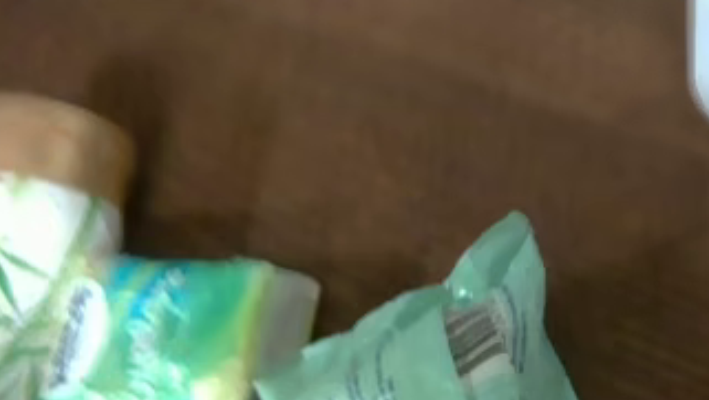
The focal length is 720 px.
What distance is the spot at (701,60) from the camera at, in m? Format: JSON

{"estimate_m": 0.158}

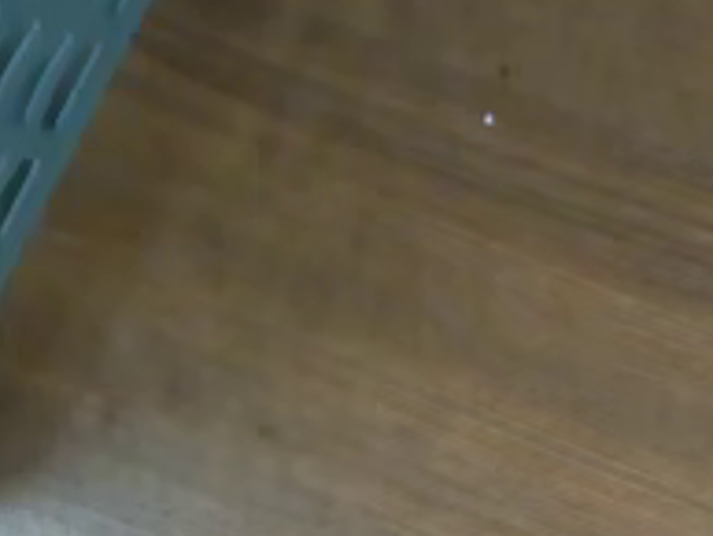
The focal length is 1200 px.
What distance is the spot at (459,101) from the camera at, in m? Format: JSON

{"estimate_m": 0.381}

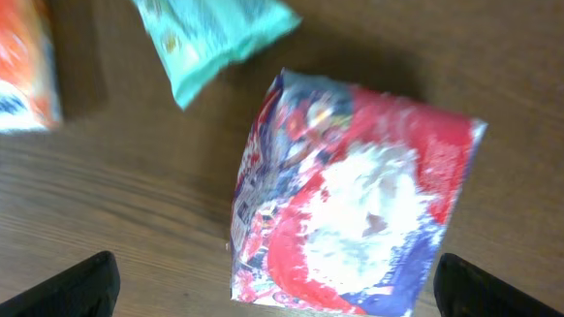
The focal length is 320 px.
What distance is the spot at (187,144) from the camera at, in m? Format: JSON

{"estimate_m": 0.201}

